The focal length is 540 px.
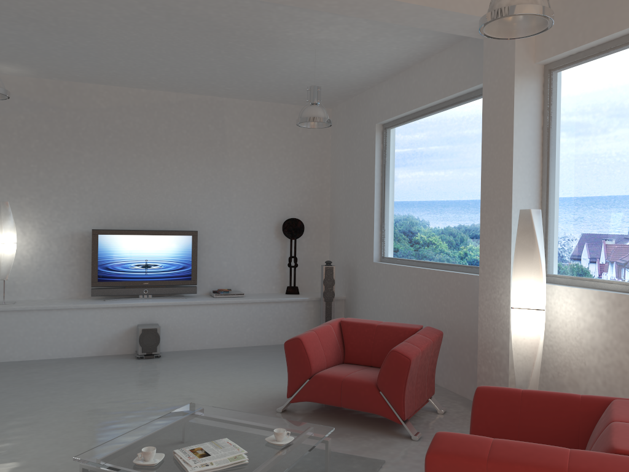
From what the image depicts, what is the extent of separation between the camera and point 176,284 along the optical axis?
7436mm

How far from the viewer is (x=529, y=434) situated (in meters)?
3.02

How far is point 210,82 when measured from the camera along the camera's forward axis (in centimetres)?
706

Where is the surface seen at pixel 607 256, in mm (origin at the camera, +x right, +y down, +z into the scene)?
(2134, 150, 3963)

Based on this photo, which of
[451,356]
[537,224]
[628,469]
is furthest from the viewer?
[451,356]

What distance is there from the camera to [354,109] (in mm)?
7707

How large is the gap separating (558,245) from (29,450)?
4.28 m

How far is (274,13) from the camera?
4800 mm

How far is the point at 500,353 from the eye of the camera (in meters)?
4.54

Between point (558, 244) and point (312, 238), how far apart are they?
448cm

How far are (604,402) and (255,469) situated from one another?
191cm

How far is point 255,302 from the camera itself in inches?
293

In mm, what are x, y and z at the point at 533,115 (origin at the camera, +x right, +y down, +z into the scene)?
(1807, -996, 4494)

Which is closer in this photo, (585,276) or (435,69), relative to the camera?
(585,276)

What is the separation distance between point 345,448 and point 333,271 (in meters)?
3.67

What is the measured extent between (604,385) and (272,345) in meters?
4.59

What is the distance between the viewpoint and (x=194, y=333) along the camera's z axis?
7185 millimetres

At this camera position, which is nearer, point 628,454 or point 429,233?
point 628,454

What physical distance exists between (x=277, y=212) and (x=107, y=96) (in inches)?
112

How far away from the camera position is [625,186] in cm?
384

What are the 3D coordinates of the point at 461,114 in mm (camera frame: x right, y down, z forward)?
(1514, -1249, 5607)

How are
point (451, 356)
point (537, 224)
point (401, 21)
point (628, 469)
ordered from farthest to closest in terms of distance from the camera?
1. point (451, 356)
2. point (401, 21)
3. point (537, 224)
4. point (628, 469)

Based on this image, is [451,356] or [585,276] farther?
[451,356]
